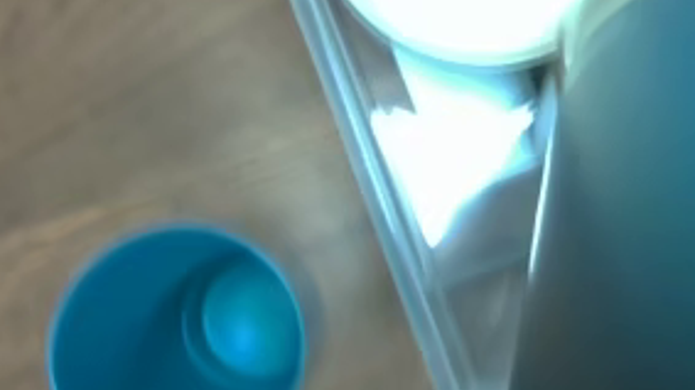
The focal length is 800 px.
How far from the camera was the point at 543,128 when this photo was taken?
1.522 ft

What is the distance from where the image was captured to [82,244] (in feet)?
1.590

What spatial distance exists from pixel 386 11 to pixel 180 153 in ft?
0.483

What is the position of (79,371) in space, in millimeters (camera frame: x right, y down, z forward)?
(-97, 66, 325)

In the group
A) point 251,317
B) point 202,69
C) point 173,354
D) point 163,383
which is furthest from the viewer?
point 202,69

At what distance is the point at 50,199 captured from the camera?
1.602 ft

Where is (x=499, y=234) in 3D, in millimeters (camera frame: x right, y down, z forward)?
(90, 23, 463)

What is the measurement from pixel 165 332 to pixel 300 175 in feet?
0.376

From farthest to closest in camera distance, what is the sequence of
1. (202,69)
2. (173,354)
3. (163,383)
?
1. (202,69)
2. (173,354)
3. (163,383)

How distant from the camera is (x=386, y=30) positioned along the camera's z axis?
0.384m

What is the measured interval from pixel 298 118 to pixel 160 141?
7.9cm

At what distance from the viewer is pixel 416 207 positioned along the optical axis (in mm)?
468

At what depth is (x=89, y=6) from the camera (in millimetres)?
495

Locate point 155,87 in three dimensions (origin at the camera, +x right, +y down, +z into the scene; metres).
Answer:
(-0.107, -0.063, 0.489)

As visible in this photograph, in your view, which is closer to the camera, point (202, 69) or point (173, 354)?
point (173, 354)

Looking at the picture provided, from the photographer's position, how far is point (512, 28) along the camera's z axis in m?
0.438

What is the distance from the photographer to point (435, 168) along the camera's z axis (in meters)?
0.468

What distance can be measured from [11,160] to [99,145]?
48 mm

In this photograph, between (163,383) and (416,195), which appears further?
(416,195)

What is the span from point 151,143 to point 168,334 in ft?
0.385

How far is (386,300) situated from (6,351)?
8.24 inches

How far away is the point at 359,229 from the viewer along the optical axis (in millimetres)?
473
